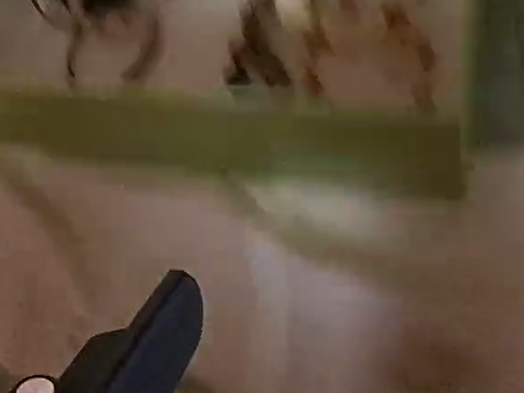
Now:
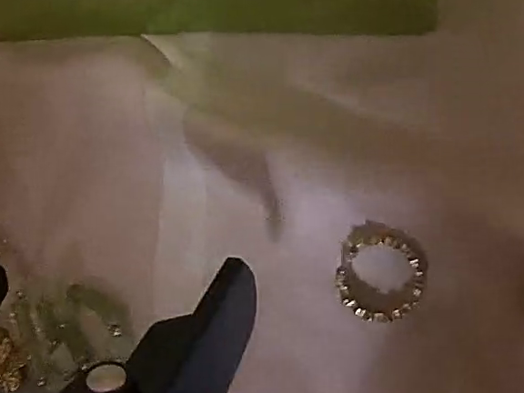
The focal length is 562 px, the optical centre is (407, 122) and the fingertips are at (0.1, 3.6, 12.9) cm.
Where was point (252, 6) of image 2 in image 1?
[324, 169]
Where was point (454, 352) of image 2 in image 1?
out of view
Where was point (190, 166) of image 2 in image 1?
[269, 286]
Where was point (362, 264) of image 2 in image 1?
[408, 365]
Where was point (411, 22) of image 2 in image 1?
[448, 190]
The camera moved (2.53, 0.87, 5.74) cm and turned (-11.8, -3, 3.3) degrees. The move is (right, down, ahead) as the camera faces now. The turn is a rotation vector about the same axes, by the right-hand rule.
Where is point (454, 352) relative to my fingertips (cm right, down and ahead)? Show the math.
Match in image 1: out of view, so can't triangulate
Depth ≈ 12.7 cm
Right of the camera ≈ 1.1 cm
Down from the camera ≈ 5.5 cm
From the fingertips = (right, down, depth) - fingertips = (1.1, 5.5, 12.7) - (0.1, 3.6, 12.9) = (1.0, 1.9, -0.2) cm
Is that point where the fingertips would close? maybe
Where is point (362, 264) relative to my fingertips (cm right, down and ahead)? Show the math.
Match in image 1: (408, 365)
Lens distortion: noticeable, but triangulation still works here
Without the rotation = (408, 365) rotated by (11.8, 3, -3.3) degrees = (446, 236)
Disparity in x = 446 - 362 = 84 px
Pixels from centre = 446 - 407 = 39 px
Depth = (focal length · move right - pixels from centre · move ahead) / disparity = (562 · 2.53 - 39 · 5.74) / 84 = (1421.86 - 223.86) / 84 = 1198 / 84 = 14.3 cm
Right of the camera = (x - centre x) · depth / focal length = (362 - 407) · 14.3 / 562 = -1.1 cm
Down from the camera = (y - centre y) · depth / focal length = (264 - 122) · 14.3 / 562 = 3.6 cm
From the fingertips = (right, down, depth) - fingertips = (-1.1, 3.6, 14.3) - (0.1, 3.6, 12.9) = (-1.2, 0.0, 1.4) cm
Is that point where the fingertips would close? maybe
